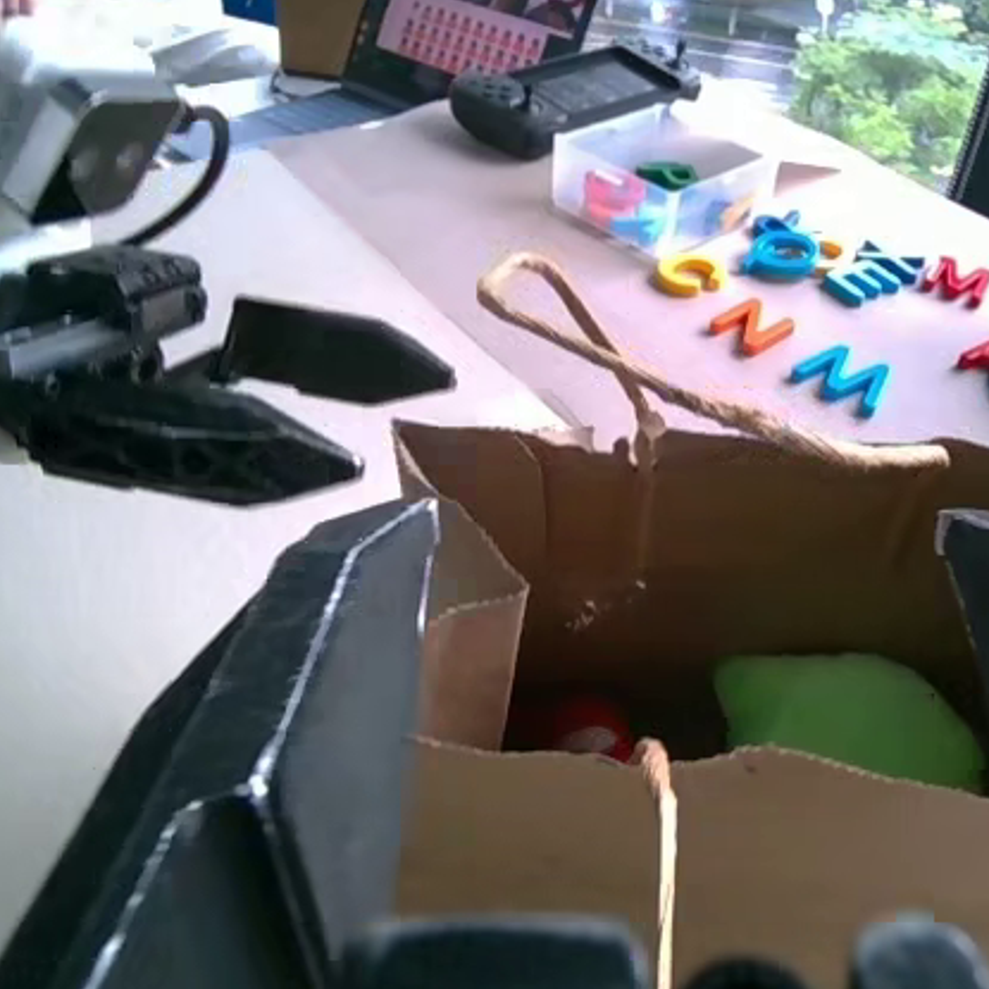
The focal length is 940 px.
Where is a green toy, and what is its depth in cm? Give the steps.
Position in the image: (844, 716)
Edge pixels: (714, 683), (974, 733)
Size in the image = √((974 − 714)² + (733 − 683)²) = 265 px
Real size ≈ 8.2 cm
Distance from the camera = focal length × real size / size in the image = 940 × 8.2 / 265 = 29.1 cm
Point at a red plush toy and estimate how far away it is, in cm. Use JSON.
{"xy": [577, 730], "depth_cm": 30.1}
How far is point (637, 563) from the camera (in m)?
0.281
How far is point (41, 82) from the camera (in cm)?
22.4
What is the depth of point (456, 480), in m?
0.257
